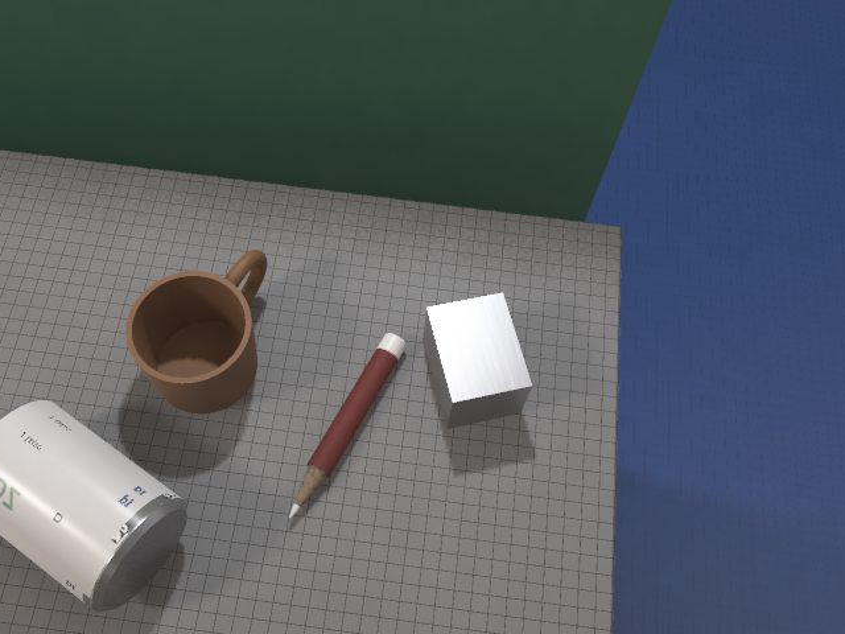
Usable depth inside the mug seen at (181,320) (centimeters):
5.8 cm
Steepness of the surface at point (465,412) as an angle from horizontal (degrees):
90°
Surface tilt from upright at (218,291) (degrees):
2°
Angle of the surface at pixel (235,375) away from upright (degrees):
3°
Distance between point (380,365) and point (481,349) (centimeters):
6.9 cm
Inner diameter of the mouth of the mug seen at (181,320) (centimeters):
6.7 cm
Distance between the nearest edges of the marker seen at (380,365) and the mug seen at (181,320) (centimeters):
6.0 cm
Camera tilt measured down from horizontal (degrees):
64°
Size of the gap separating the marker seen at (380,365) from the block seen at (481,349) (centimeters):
1.3 cm
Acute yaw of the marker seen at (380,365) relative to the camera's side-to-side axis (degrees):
62°
